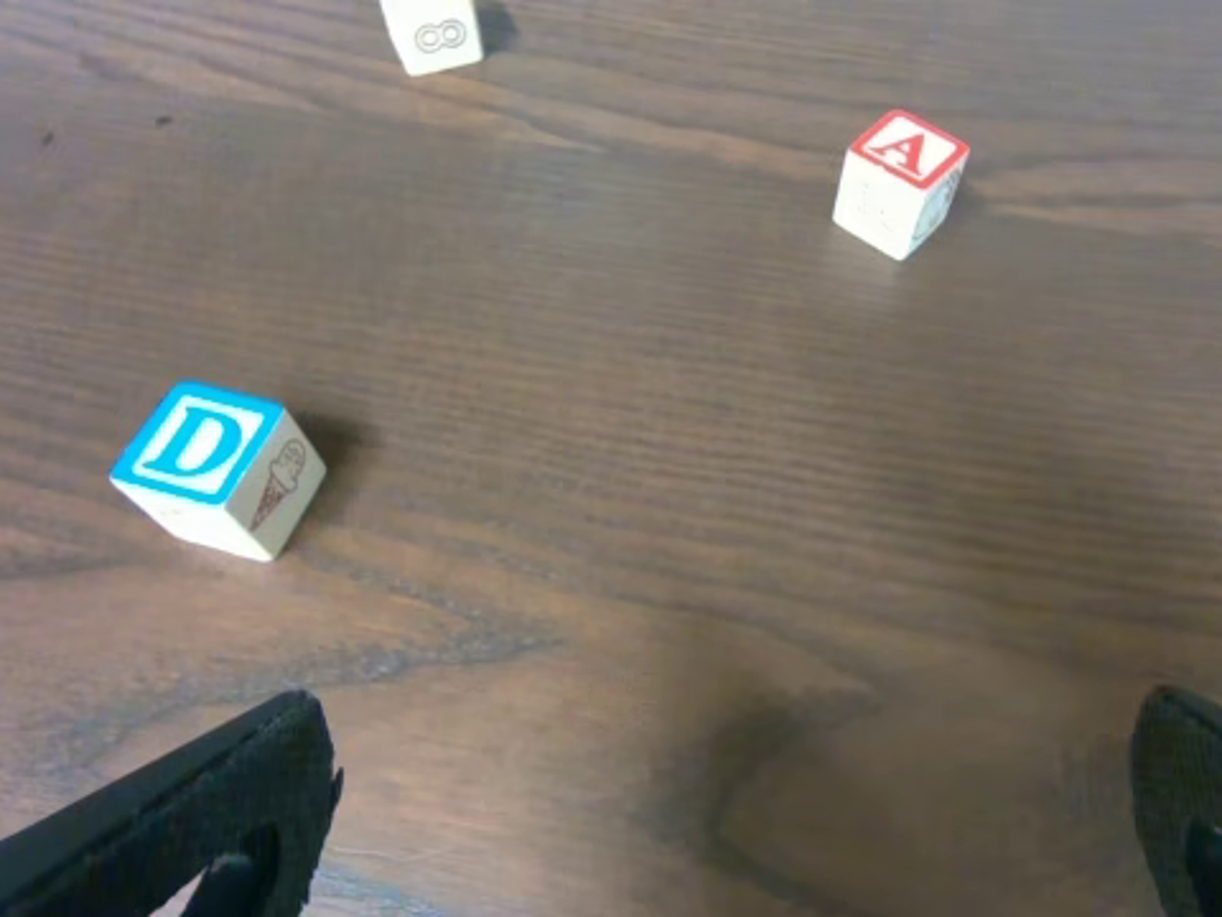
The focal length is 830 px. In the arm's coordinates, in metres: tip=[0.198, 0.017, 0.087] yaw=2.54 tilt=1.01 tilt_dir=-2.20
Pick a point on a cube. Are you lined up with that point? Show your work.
Cube: pixel (220, 469)
Where the gripper would land if lowered straight down: (701, 870)
Error right in the picture ~ -0.114 m
Error up in the picture ~ 0.078 m
Picture right, in the arm's axes = (cos(yaw), sin(yaw)) = (cos(2.54), sin(2.54)) = (-0.824, 0.566)
Picture up, in the arm's axes = (-sin(yaw), cos(yaw)) = (-0.566, -0.824)
Move = error right * picture right + error up * picture up = -0.114 * (-0.824, 0.566) + 0.078 * (-0.566, -0.824) = (0.050, -0.129) m
New position = tip + move = (0.198, 0.017) + (0.050, -0.129) = (0.248, -0.112) m
Distance to move = sqrt(0.050**2 + (-0.129)**2) = 0.138 m
Lined up (within 0.02 m)? 0.138 >= 0.02, so no
